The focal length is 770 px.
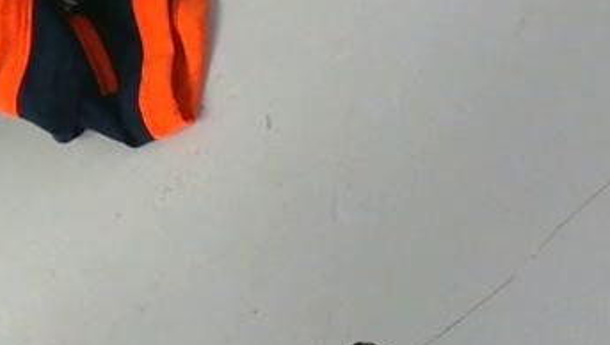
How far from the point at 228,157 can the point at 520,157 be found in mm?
121

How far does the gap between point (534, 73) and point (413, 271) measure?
0.284 feet

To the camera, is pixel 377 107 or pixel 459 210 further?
pixel 377 107

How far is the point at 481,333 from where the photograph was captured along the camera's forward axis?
0.29 meters

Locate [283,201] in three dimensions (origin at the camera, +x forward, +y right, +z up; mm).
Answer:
(337, -10, -13)

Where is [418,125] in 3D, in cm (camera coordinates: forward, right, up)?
(32.7, 4.3, 1.8)

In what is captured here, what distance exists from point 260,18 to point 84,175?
114 mm

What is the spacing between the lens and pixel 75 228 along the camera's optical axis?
370 millimetres

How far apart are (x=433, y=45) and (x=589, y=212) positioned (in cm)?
9.1

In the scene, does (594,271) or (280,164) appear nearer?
(594,271)

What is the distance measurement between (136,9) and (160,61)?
3.1 cm

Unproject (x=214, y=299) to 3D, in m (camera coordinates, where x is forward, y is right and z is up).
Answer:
(0.334, -0.040, -0.056)

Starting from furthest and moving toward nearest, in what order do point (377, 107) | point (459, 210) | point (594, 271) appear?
point (377, 107) → point (459, 210) → point (594, 271)

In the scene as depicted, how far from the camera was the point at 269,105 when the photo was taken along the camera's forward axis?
0.35m

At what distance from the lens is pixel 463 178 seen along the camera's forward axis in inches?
12.37

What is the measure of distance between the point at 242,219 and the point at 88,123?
9.5 centimetres

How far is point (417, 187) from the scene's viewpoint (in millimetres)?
320

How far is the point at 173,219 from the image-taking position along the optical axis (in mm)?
353

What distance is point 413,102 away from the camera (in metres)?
0.33

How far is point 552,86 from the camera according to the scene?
314 mm

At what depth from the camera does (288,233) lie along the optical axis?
13.06 inches

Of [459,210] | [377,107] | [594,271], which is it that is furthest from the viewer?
[377,107]

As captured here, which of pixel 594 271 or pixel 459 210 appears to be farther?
pixel 459 210
